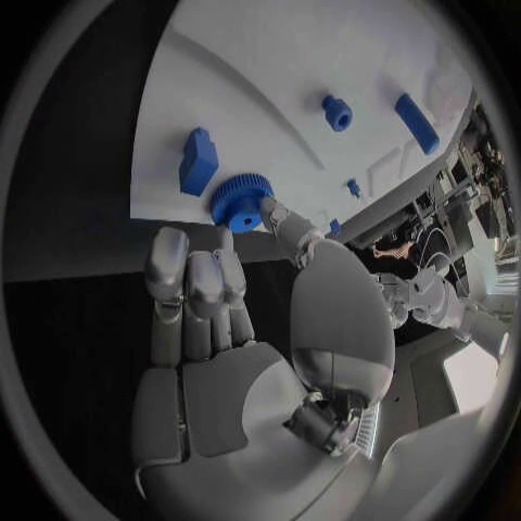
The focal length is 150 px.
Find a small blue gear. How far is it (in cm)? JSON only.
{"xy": [236, 203], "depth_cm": 11.9}
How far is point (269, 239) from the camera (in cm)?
27.1
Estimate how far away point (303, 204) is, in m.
0.18
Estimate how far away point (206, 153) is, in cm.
6.1
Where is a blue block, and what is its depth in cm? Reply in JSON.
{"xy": [200, 163], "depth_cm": 5.9}
